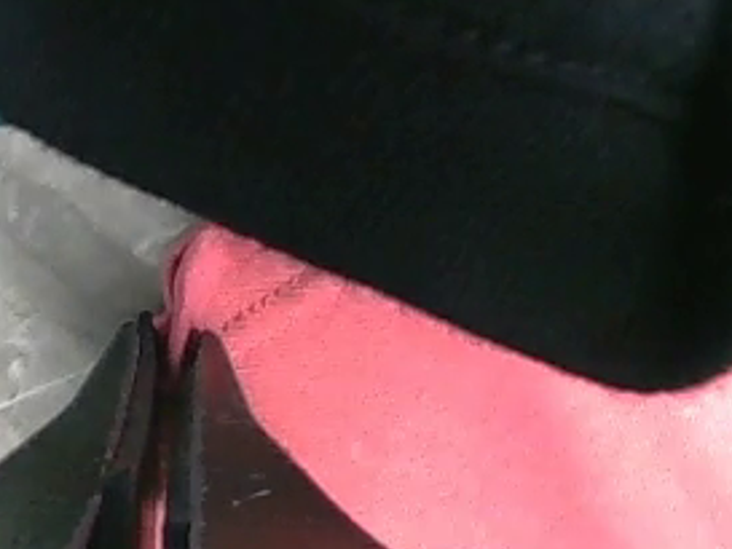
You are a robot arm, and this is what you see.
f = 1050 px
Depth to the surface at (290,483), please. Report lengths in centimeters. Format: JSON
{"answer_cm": 9.1}
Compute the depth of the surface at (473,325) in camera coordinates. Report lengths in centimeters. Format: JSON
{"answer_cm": 6.9}
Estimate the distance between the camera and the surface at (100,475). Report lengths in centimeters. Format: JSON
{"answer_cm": 9.0}
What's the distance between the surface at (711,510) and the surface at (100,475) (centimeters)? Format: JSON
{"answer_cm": 12.4}
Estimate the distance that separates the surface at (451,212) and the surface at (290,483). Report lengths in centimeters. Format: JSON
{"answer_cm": 3.7}
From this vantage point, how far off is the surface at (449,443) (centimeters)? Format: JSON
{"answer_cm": 16.7}
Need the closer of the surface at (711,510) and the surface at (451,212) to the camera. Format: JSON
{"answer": "surface at (451,212)"}
